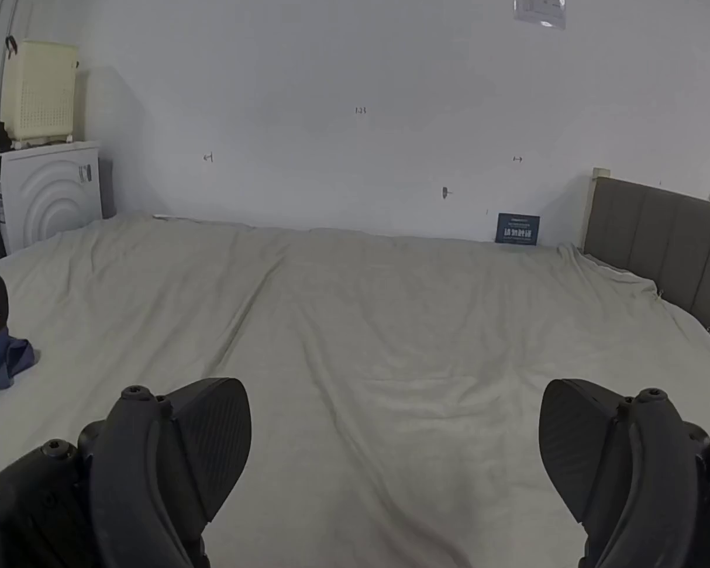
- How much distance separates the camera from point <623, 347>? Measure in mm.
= 487
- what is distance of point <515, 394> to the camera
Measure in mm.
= 438
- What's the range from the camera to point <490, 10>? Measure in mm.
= 869
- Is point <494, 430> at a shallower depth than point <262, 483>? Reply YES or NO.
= NO.
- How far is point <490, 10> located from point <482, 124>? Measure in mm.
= 463
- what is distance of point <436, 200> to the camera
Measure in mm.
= 1194
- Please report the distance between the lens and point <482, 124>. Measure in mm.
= 1056
